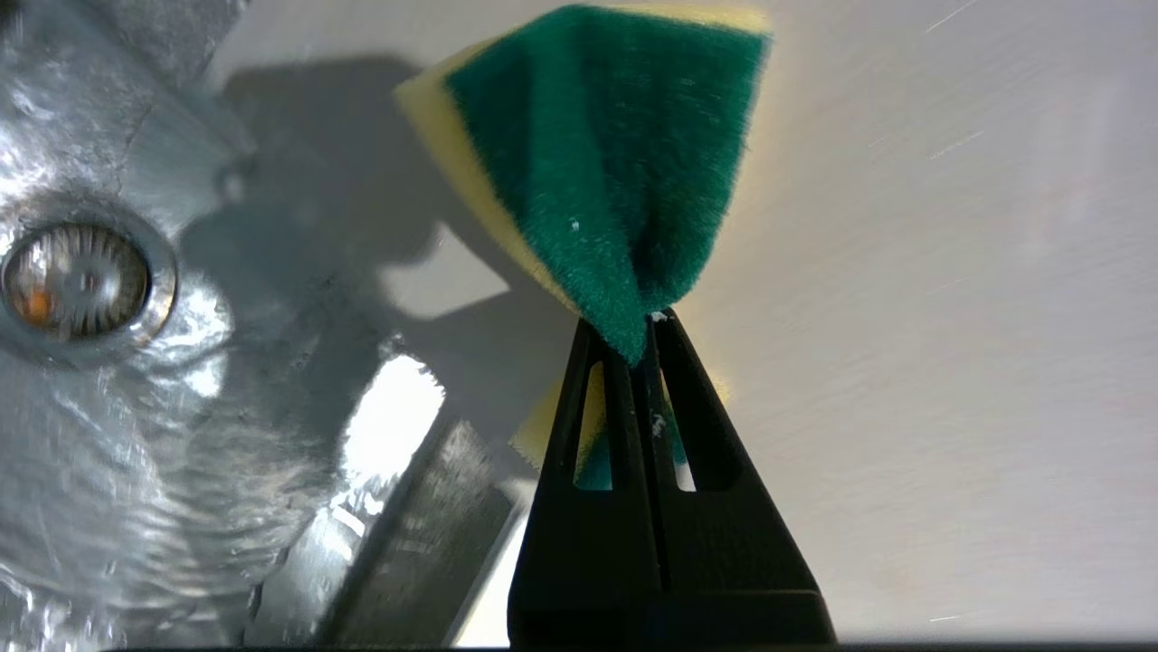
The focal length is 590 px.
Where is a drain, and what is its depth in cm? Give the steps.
Pixel: (78, 268)
Opposite edges: (76, 224), (76, 339)
Span in pixels = 339 - 224 = 115 px
True span ≈ 7.9 cm
Distance from the camera = focal length · true span / span in pixels = 590 · 7.9 / 115 = 40.5 cm
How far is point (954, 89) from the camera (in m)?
0.39
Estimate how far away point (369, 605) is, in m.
0.45
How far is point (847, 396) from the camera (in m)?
0.36
